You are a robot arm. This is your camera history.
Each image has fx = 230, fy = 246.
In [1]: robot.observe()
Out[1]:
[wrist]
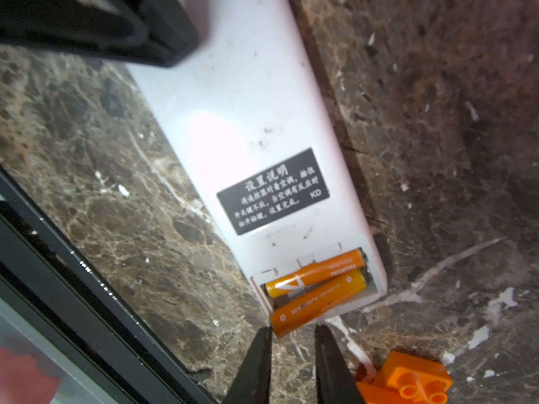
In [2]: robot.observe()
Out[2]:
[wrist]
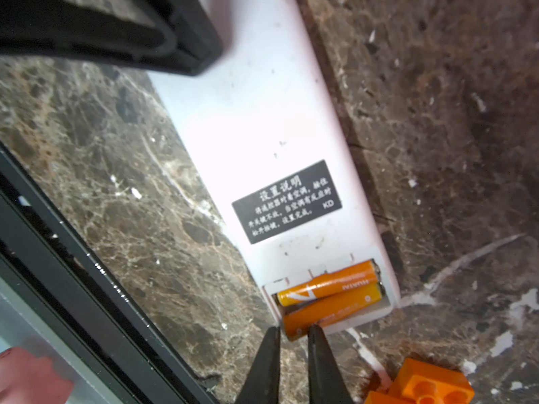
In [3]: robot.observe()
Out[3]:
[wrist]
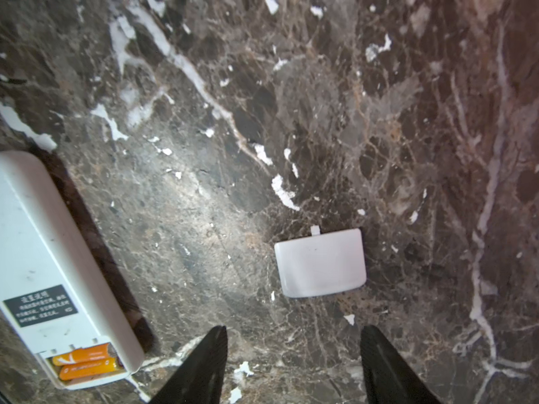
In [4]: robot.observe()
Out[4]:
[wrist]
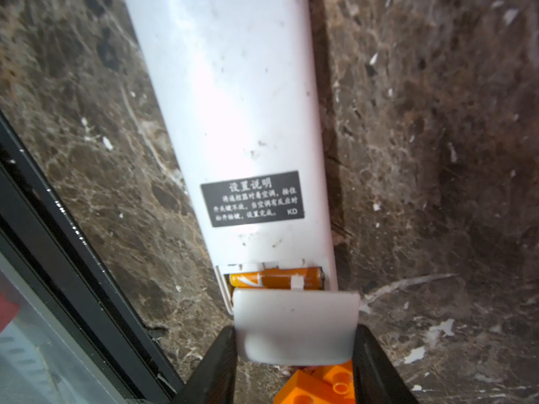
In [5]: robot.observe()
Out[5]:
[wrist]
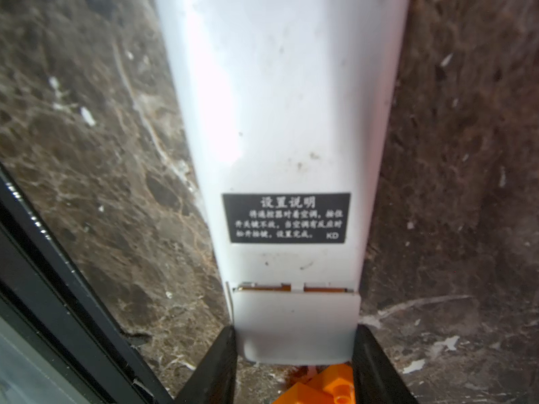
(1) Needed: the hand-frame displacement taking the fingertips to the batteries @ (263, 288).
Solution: Left by 0.9 cm, up by 2.6 cm, forward by 0.1 cm
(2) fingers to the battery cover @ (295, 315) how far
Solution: About 1.6 cm
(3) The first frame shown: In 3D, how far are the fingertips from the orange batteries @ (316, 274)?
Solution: About 2.9 cm
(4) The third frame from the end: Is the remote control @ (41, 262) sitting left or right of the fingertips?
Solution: Left
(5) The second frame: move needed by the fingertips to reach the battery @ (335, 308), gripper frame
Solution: Right by 1.9 cm, up by 1.2 cm, forward by 0.4 cm
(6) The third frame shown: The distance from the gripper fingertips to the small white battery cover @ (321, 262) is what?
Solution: About 4.4 cm
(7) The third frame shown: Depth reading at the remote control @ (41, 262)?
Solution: About 11.6 cm
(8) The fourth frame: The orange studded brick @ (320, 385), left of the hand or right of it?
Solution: Right
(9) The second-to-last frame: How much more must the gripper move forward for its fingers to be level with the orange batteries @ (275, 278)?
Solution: About 1.3 cm
